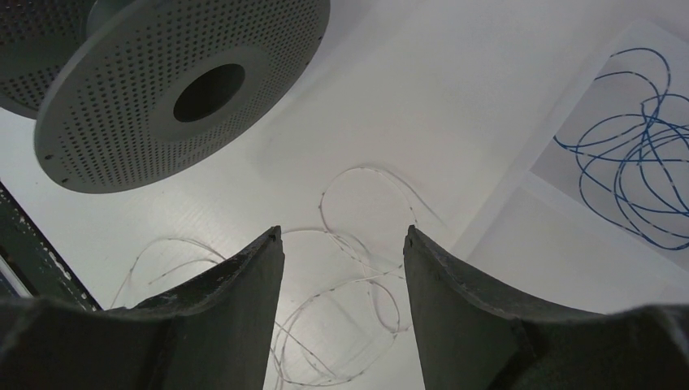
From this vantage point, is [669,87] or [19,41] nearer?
[19,41]

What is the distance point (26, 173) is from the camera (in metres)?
0.387

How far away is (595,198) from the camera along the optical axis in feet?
1.032

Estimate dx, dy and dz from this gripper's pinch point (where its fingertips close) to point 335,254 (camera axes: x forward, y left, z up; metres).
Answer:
(0.194, 0.010, -0.041)

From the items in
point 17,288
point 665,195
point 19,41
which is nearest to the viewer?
point 19,41

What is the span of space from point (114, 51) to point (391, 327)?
0.986ft

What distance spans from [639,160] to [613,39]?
0.373ft

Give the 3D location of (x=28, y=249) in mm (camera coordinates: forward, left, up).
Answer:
(383, 353, -60)

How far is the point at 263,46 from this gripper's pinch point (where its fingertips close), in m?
0.133

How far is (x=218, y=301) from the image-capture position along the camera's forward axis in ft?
0.244

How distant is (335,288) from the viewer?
0.342m

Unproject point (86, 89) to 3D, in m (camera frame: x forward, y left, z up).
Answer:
(0.149, 0.112, 0.045)

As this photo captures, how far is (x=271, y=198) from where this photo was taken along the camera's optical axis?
0.353 meters

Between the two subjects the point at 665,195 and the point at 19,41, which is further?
the point at 665,195

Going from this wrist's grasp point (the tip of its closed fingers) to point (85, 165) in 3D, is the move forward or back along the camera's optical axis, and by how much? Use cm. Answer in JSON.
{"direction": "forward", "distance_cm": 4.1}

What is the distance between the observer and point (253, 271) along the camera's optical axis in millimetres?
98

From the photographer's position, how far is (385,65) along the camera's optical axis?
1.127 ft

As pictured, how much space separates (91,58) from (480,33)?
31.8 cm

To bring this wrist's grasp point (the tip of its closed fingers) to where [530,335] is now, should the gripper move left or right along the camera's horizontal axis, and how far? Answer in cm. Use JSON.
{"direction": "right", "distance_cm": 2.8}

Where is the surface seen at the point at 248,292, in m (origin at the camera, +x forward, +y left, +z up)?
(0.093, 0.026, -0.026)

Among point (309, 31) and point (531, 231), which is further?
point (531, 231)

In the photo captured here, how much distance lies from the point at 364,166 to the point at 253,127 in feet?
0.392

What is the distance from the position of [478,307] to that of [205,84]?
0.702 ft

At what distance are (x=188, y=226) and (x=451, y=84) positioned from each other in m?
0.300

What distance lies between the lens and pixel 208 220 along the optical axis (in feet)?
1.181

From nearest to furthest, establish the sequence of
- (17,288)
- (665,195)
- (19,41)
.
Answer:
(19,41)
(665,195)
(17,288)

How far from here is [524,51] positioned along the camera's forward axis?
0.328 metres
